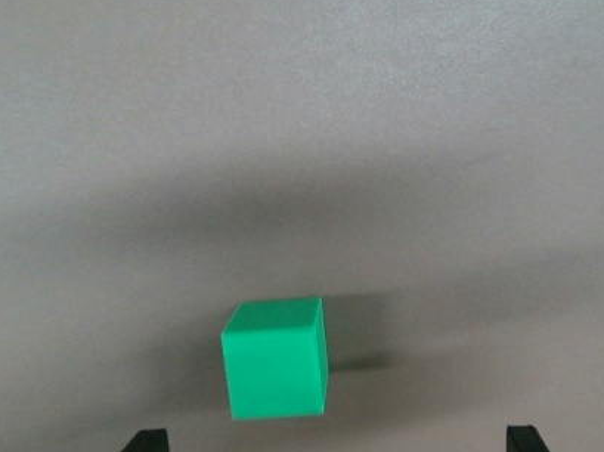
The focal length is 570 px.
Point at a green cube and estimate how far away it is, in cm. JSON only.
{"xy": [273, 339], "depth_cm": 20.5}
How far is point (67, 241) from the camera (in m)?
0.229
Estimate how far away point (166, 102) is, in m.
0.219
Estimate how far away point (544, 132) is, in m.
0.223
